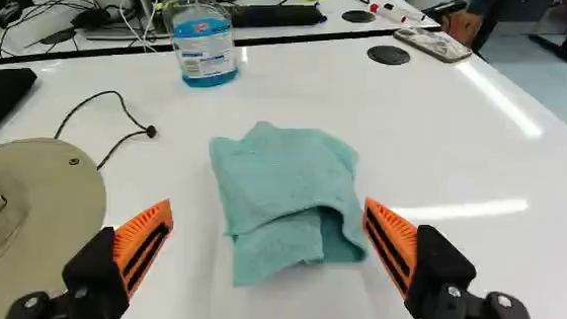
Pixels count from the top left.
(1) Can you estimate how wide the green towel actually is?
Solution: around 12.9 cm
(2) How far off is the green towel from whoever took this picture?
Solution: around 22.1 cm
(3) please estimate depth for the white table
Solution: around 37.9 cm
